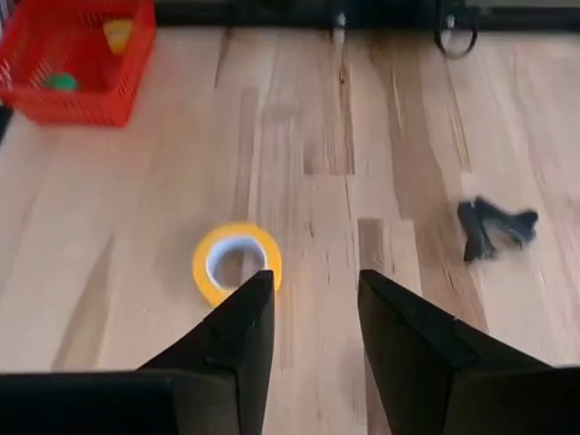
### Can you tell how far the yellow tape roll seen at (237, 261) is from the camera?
297 mm

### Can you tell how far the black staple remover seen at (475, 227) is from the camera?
291 mm

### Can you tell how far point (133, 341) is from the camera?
271 mm

